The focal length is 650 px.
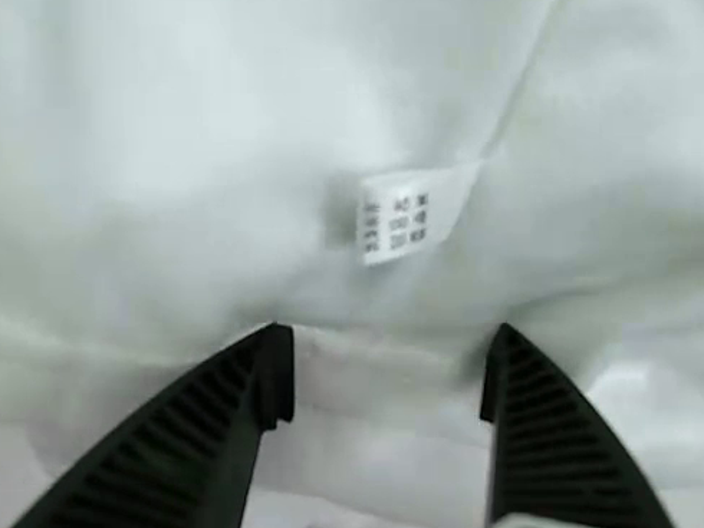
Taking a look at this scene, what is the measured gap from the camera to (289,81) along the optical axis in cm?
13.6

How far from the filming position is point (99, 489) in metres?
0.089

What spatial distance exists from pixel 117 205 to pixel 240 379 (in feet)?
0.156

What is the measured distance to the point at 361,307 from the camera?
151 mm

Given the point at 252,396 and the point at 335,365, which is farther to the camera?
the point at 335,365

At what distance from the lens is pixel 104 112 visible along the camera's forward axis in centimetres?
13.2

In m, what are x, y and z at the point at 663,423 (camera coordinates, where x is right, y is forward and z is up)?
(0.073, 0.158, -0.038)

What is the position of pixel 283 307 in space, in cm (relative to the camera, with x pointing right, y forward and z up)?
(-1.6, 14.9, -1.0)

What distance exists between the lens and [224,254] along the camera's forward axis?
0.140 metres

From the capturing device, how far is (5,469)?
0.184 meters

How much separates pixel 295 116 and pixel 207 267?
0.124ft

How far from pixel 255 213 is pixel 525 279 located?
0.197ft

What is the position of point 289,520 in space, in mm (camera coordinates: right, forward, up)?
(-18, 187, -74)

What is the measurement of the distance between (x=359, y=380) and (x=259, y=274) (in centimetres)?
3.7

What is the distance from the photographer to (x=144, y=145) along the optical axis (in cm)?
13.3

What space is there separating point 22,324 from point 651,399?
0.148 m

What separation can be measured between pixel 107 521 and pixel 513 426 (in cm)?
6.1

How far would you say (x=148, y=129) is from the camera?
0.436 feet

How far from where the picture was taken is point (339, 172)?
0.457ft
